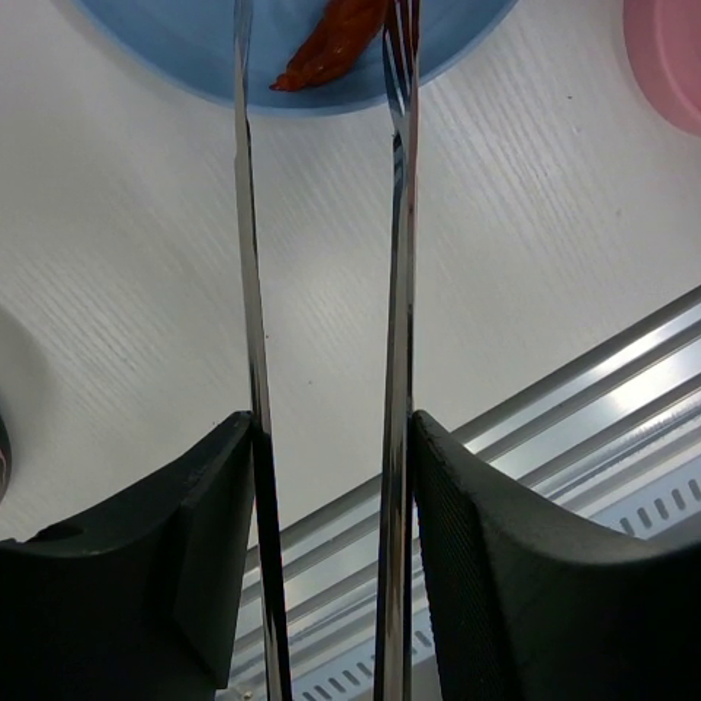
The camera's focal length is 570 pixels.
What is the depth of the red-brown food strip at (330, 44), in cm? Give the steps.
True span ≈ 1.9 cm
Edge pixels: (312, 32), (356, 62)
Span in pixels = √((356 - 312)² + (62 - 32)²) = 53 px
Distance from the camera = focal length × true span / span in pixels = 570 × 1.9 / 53 = 20.4 cm
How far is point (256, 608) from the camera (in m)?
0.343
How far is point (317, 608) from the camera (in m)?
0.347
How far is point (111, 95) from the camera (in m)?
0.229
